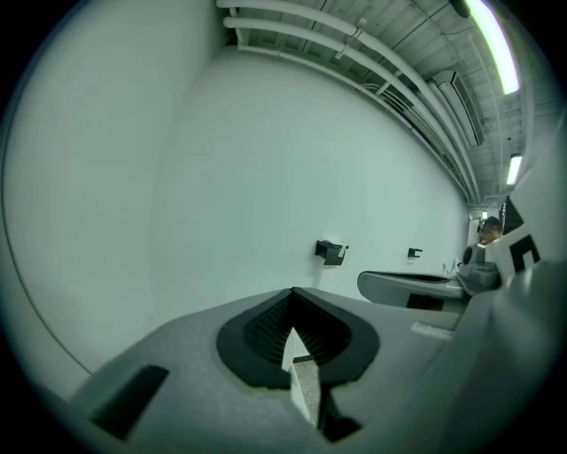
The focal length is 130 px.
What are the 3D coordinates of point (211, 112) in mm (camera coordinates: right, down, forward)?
(-449, -687, 596)

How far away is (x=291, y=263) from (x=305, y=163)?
61.1cm

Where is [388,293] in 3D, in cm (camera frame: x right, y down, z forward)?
(8.5, 5.7, 8.8)

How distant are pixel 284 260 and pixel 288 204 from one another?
326 millimetres

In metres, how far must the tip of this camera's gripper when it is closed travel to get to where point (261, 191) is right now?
0.664

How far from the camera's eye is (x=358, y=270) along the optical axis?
0.917 meters

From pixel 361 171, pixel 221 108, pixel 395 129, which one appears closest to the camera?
pixel 221 108

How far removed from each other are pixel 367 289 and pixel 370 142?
4.083 ft

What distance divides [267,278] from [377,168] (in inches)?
46.01

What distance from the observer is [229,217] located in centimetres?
67.9

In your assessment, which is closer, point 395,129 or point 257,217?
point 257,217

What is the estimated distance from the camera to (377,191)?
923 millimetres

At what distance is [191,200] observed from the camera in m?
0.621

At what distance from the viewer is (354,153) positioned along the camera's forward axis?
2.782 feet

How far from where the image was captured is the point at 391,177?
3.151 feet

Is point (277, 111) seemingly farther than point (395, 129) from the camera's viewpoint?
No

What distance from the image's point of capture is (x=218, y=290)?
2.241 ft

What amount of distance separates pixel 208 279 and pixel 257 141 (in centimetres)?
83.6

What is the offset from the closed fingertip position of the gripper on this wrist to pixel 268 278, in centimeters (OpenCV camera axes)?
(-10.9, 25.8, 64.5)

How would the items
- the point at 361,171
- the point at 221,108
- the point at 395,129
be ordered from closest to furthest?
the point at 221,108, the point at 361,171, the point at 395,129

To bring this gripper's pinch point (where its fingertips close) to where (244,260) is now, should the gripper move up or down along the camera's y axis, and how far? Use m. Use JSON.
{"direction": "down", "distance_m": 0.136}

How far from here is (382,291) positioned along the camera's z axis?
0.094 m

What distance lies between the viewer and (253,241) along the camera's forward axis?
28.33 inches

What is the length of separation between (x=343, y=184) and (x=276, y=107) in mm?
670

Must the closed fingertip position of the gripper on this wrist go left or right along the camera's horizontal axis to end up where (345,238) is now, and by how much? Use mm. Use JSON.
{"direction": "right", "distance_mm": 394}

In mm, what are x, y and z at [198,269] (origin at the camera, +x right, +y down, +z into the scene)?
(-490, 240, 649)

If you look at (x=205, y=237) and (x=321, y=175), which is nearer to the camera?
(x=205, y=237)
